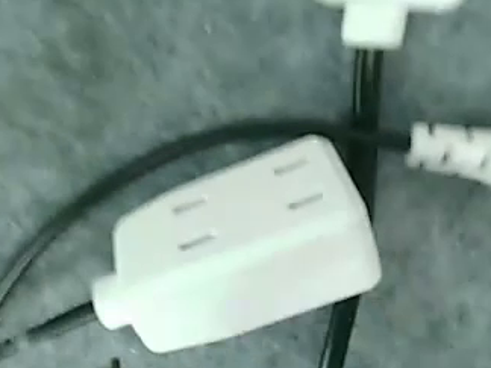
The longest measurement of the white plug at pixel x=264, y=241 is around 6 cm.
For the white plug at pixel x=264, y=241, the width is 3 cm.
